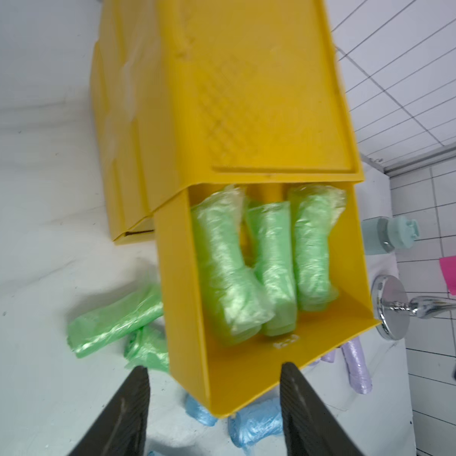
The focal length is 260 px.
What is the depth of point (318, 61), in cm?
22.8
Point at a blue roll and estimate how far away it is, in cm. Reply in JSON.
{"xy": [256, 423], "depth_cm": 35.2}
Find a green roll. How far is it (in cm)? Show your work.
Location: (106, 323)
Endpoints: (108, 305), (124, 335)
Size in pixels = √((124 - 108)² + (335 - 305)²) = 34 px
True size ≈ 3.7 cm
Distance = focal length · true size / size in pixels = 260 · 3.7 / 34 = 28.3 cm
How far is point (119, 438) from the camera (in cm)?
6.7
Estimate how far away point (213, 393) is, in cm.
15.2
